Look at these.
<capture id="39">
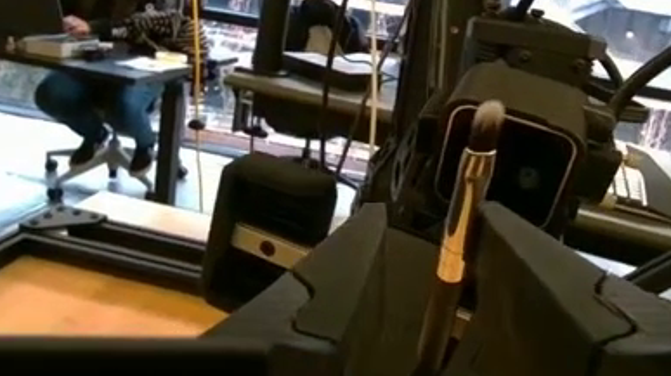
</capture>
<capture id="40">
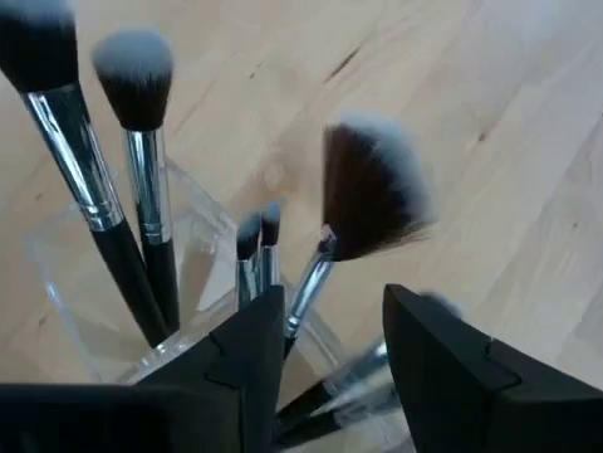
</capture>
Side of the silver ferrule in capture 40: left.
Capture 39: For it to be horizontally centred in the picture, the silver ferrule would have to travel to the left.
